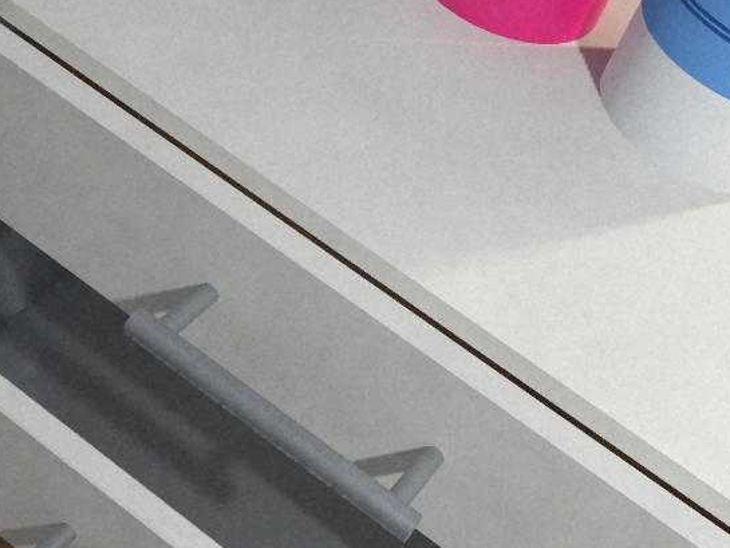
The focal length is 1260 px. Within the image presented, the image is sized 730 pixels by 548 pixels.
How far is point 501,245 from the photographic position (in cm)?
43.4

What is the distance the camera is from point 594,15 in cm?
53.0

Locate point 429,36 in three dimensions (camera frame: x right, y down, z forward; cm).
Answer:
(2.6, -9.5, 50.6)

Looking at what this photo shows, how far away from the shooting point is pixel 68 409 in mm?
560

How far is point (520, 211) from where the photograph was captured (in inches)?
17.69

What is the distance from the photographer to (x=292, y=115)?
1.473 ft

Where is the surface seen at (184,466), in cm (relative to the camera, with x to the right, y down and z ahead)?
(-8.0, 8.5, 55.7)

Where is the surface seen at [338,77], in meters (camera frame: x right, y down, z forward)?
(-0.010, -0.073, 0.472)

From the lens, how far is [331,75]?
47.1 cm

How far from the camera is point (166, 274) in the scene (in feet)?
1.509

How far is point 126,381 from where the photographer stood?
22.79 inches

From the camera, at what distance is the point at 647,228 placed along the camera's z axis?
1.519 ft
